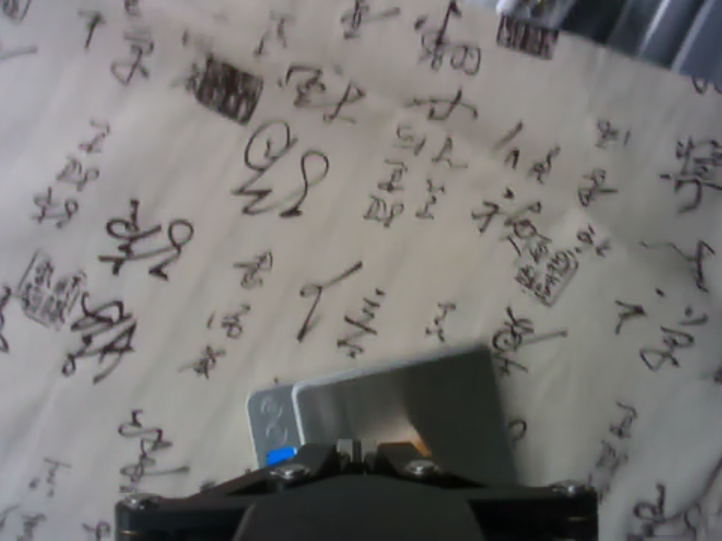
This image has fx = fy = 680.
1. What's the camera depth reading for point 602,27? Reply in plain English.
It's 0.370 m away.
2. What's the camera depth reading for point 238,93? Reply in plain English.
It's 0.349 m away.
3. What's the camera depth reading for point 57,349? Reply in plain English.
It's 0.339 m away.
4. What's the camera depth reading for point 652,287? Reply in plain English.
It's 0.341 m away.
5. What's the camera depth reading for point 128,438? Reply in plain English.
It's 0.339 m away.
6. What's the camera depth reading for point 471,316? Reply in plain English.
It's 0.355 m away.
7. For this image, determine the depth of point 462,200. Reply in plain English.
Around 0.350 m.
8. Find the distance between point 128,438 and point 57,349. Reply in plain English.
0.056 m or so.
